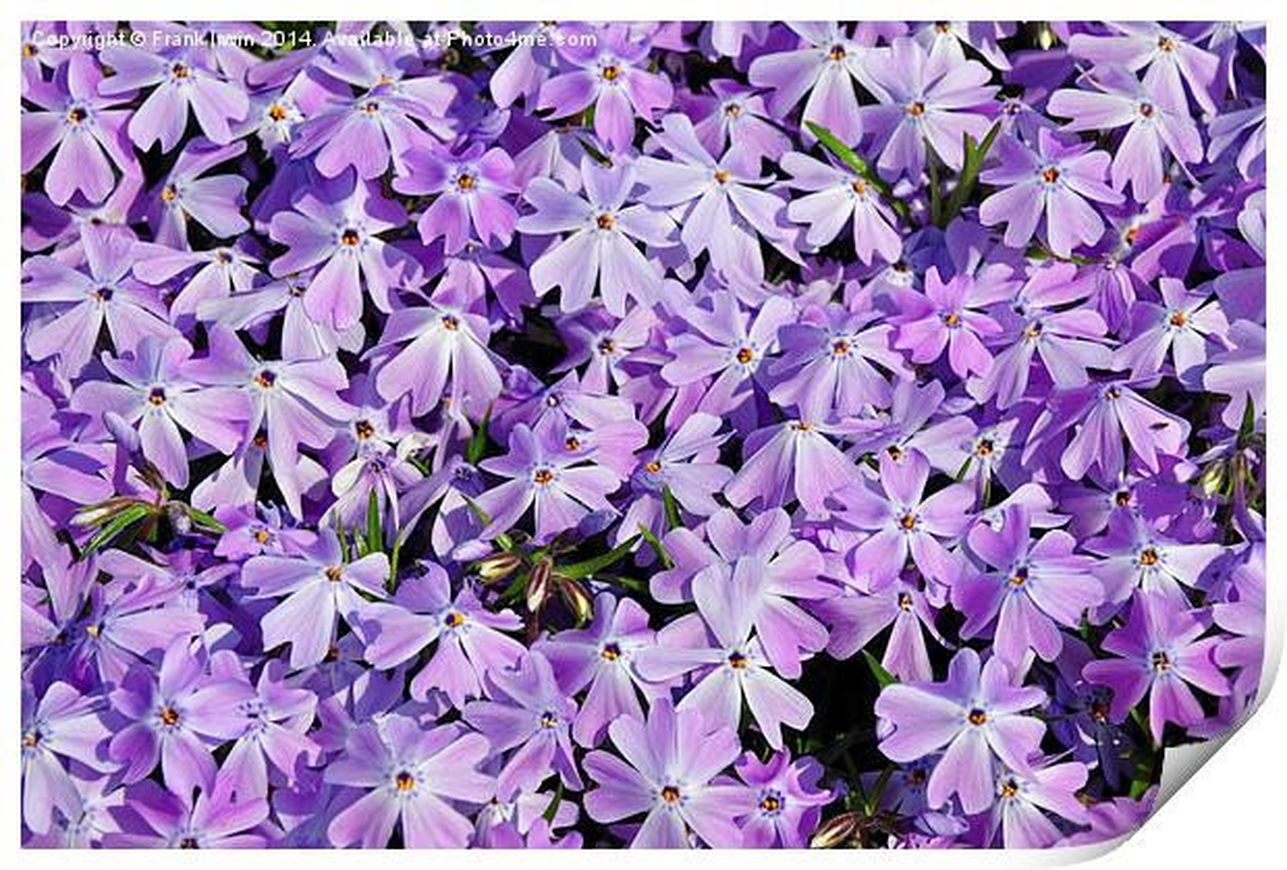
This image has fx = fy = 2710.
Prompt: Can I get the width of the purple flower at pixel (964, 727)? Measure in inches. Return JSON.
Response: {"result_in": 0.8}

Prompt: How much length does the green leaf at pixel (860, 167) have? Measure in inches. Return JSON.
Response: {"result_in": 0.7}

